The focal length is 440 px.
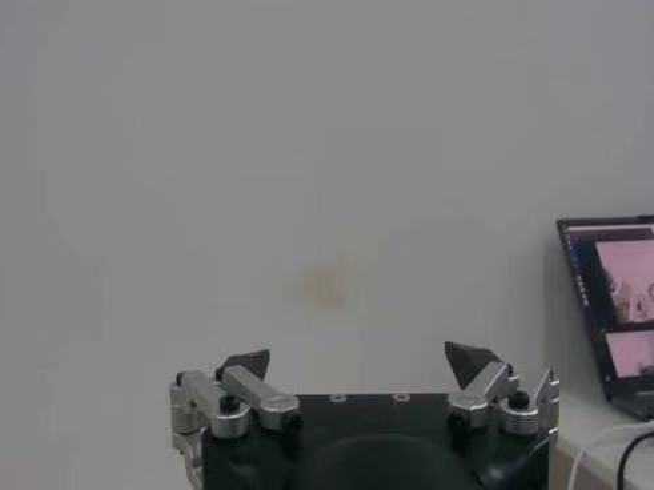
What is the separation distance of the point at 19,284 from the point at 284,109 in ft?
1.33

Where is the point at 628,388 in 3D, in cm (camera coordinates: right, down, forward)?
(36.8, 17.5, 51.9)

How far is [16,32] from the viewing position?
1.858 feet

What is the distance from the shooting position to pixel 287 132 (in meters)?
0.60

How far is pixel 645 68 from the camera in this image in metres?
0.67

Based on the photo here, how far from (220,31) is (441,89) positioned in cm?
31.4

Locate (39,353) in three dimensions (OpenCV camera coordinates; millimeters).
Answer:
(-365, 138, 559)

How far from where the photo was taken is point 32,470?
554mm

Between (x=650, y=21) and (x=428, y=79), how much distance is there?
0.38 metres

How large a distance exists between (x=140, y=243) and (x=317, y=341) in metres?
0.27

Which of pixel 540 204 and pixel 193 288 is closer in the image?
pixel 193 288

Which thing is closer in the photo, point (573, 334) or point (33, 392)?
point (33, 392)

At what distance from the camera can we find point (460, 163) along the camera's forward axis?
0.62 metres

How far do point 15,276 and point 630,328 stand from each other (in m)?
0.79

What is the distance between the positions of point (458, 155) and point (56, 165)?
0.54 metres

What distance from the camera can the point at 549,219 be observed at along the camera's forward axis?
636 mm

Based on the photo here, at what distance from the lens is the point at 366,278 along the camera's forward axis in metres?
0.60

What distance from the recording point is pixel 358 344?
1.959 ft

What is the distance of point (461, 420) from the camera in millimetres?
151

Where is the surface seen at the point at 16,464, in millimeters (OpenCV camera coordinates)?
(-391, 276, 552)
